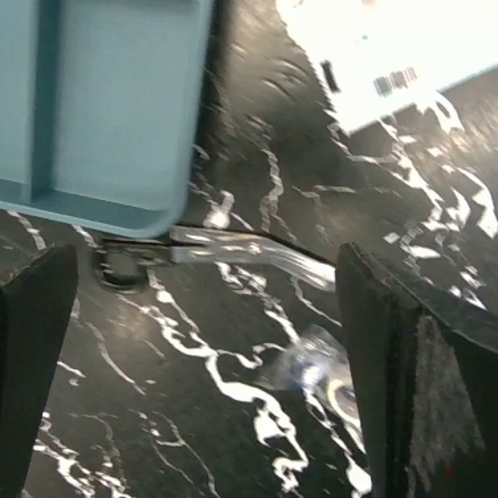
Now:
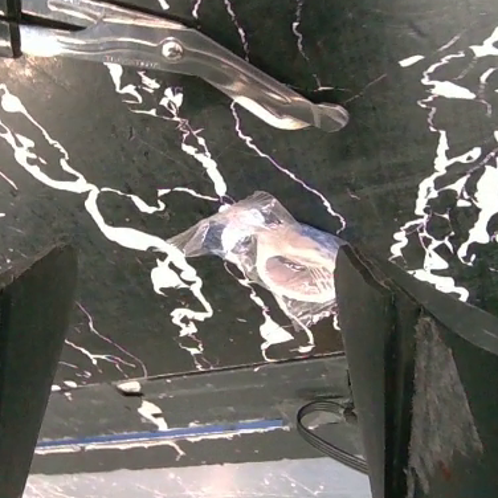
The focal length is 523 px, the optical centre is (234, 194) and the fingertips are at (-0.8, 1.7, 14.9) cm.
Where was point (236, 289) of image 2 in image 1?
[321, 432]
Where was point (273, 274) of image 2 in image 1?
[340, 402]
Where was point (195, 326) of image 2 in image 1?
[295, 478]
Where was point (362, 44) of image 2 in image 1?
[360, 232]
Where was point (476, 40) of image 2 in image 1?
[424, 220]
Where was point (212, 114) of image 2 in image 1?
[284, 289]
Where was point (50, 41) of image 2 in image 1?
[188, 254]
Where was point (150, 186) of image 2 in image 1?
[249, 345]
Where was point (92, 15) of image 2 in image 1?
[210, 237]
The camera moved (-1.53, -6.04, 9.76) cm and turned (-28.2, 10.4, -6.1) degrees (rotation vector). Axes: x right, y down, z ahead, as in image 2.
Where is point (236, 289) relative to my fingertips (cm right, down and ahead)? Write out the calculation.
Match in image 1: (321, 432)
Lens distortion: small
With the camera's turn undone = (321, 432) rotated by (28.2, -10.4, 6.1) degrees = (210, 161)
Disparity in y = 161 − 289 = -128 px
Pixels from centre = 161 − 194 = -33 px
Depth = (focal length × move down − pixels from centre × move ahead) / disparity = (523 × (-6.04) − (-33) × 9.76) / (-128) = (-3158.92 − (-322.08)) / (-128) = -2836.84 / (-128) = 22.2 cm
Right of the camera = (x − centre x) × depth / focal length = (236 − 234) × 22.2 / 523 = 0.1 cm
Down from the camera = (y − centre y) × depth / focal length = (289 − 194) × 22.2 / 523 = 4.0 cm
From the fingertips = (right, down, depth) − fingertips = (0.1, 4.0, 22.2) − (-0.8, 1.7, 14.9) = (0.9, 2.3, 7.3) cm
Between the fingers? no
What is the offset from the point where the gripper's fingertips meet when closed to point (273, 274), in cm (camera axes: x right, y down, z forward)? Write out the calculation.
Match in image 1: (340, 402)
Lens distortion: small
With the camera's turn undone = (340, 402) rotated by (28.2, -10.4, 6.1) degrees = (231, 137)
Disparity in y = 137 − 274 = -137 px
Pixels from centre = 137 − 194 = -57 px
Depth = (focal length × move down − pixels from centre × move ahead) / disparity = (523 × (-6.04) − (-57) × 9.76) / (-137) = (-3158.92 − (-556.32)) / (-137) = -2602.6 / (-137) = 19.0 cm
Right of the camera = (x − centre x) × depth / focal length = (273 − 234) × 19.0 / 523 = 1.4 cm
Down from the camera = (y − centre y) × depth / focal length = (274 − 194) × 19.0 / 523 = 2.9 cm
From the fingertips = (right, down, depth) − fingertips = (1.4, 2.9, 19.0) − (-0.8, 1.7, 14.9) = (2.2, 1.2, 4.1) cm
Between the fingers? no
